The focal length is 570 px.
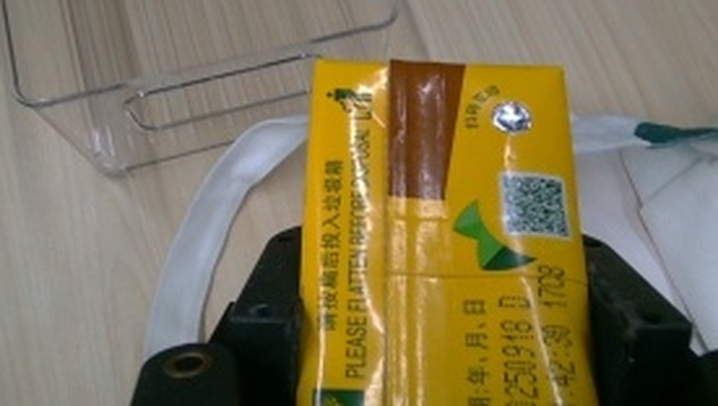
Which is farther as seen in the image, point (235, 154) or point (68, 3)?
point (68, 3)

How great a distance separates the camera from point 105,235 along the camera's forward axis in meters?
0.280

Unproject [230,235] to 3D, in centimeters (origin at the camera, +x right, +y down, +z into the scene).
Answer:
(-6.4, 1.6, 28.4)

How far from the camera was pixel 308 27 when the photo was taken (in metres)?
0.326

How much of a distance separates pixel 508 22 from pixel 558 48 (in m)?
0.033

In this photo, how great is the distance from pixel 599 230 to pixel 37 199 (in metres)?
0.280

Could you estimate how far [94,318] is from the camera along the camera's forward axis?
0.267m

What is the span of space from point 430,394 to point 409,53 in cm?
27.4

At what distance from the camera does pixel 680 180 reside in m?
0.266

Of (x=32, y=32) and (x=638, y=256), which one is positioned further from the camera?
(x=32, y=32)

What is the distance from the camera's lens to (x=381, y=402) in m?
0.073

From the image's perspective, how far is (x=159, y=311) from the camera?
10.02 inches

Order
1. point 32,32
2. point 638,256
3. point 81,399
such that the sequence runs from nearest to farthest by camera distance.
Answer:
point 81,399, point 638,256, point 32,32

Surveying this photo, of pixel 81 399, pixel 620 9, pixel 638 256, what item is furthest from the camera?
pixel 620 9

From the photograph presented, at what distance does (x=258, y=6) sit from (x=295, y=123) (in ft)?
0.326

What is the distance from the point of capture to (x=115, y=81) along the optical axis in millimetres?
309

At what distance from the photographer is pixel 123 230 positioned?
0.921 feet

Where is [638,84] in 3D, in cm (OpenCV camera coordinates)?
(16.2, -6.9, 32.5)

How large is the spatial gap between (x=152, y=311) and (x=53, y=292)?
0.055 metres

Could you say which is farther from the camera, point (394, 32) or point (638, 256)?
point (394, 32)

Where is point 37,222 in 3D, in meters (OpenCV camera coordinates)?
(-0.157, 0.010, 0.280)

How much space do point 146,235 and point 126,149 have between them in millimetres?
43

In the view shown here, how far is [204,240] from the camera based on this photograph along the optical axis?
27.4 cm
